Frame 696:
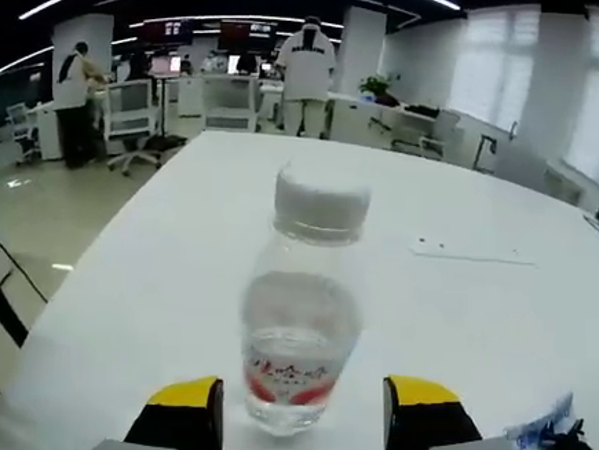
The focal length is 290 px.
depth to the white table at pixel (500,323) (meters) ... 0.280
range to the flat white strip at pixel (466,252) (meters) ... 0.416
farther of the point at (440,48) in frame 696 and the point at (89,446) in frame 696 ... point at (440,48) in frame 696
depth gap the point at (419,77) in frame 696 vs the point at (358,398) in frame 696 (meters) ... 4.303
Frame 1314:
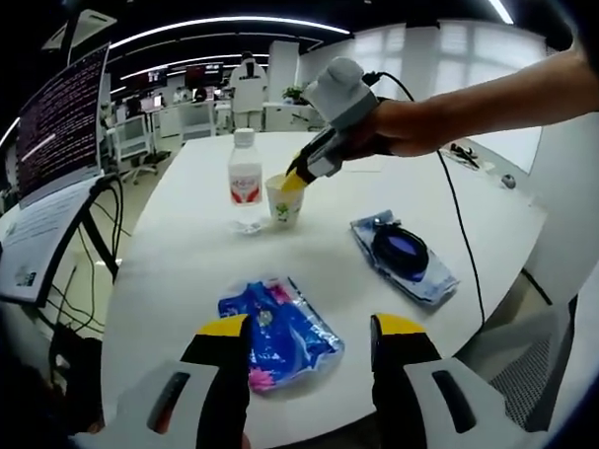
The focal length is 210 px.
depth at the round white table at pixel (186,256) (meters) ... 0.308
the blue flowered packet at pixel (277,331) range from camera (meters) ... 0.213
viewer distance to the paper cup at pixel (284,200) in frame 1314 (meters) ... 0.351
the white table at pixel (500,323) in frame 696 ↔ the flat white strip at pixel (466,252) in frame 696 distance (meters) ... 0.158
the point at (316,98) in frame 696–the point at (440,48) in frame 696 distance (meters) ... 3.210
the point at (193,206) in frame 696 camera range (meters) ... 0.432
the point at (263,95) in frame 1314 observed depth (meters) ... 2.372
